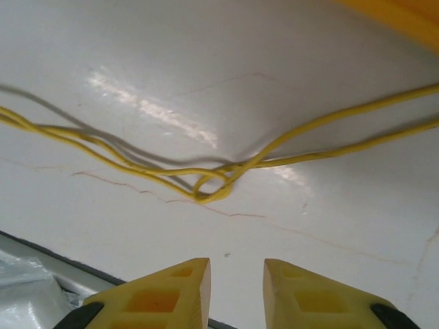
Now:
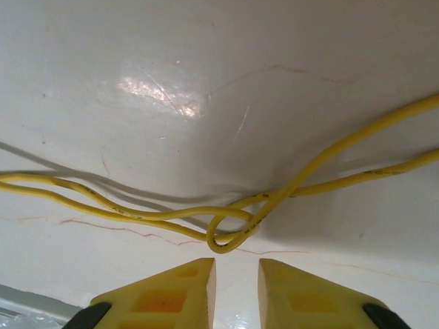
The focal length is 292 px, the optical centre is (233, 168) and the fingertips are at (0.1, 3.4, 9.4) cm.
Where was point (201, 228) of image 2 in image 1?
[187, 189]
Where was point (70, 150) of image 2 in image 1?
[99, 114]
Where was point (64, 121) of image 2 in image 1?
[101, 90]
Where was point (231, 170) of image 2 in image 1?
[217, 143]
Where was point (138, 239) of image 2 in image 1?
[134, 195]
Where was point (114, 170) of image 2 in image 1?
[129, 134]
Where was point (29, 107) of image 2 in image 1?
[76, 77]
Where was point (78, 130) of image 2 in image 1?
[109, 99]
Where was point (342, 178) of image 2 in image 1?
[292, 157]
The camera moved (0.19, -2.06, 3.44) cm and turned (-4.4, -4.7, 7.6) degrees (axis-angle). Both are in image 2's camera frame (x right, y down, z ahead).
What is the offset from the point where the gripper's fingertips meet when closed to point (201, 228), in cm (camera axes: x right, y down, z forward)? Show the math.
In image 1: (187, 189)
Lens distortion: small
With the camera's turn undone = (187, 189) rotated by (4.4, 4.7, -7.6) degrees = (213, 171)
Parallax in y = 171 - 228 = -57 px
Pixels from centre = 171 - 168 = 3 px
Depth = (focal length * move down - pixels from centre * move ahead) / parallax = (292 * (-2.06) - 3 * 3.44) / (-57) = (-601.52 - 10.32) / (-57) = -611.84 / (-57) = 10.7 cm
Right of the camera = (x - centre x) * depth / focal length = (201 - 233) * 10.7 / 292 = -1.2 cm
Down from the camera = (y - centre y) * depth / focal length = (228 - 168) * 10.7 / 292 = 2.2 cm
Offset = (right, down, depth) - fingertips = (-1.2, 2.2, 10.7) - (0.1, 3.4, 9.4) = (-1.3, -1.2, 1.3) cm
Is that point where the fingertips would close? no
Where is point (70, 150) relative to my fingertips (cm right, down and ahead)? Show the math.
In image 1: (99, 114)
Lens distortion: small
With the camera's turn undone = (99, 114) rotated by (4.4, 4.7, -7.6) degrees = (118, 109)
Parallax in x = 118 - 70 = 48 px
Pixels from centre = 118 - 233 = -115 px
Depth = (focal length * move right - pixels from centre * move ahead) / parallax = (292 * 0.19 - (-115) * 3.44) / 48 = (55.48 - (-395.6)) / 48 = 451.08 / 48 = 9.4 cm
Right of the camera = (x - centre x) * depth / focal length = (70 - 233) * 9.4 / 292 = -5.2 cm
Down from the camera = (y - centre y) * depth / focal length = (150 - 168) * 9.4 / 292 = -0.6 cm
Offset = (right, down, depth) - fingertips = (-5.2, -0.6, 9.4) - (0.1, 3.4, 9.4) = (-5.3, -4.0, 0.0) cm
Is that point where the fingertips would close? no
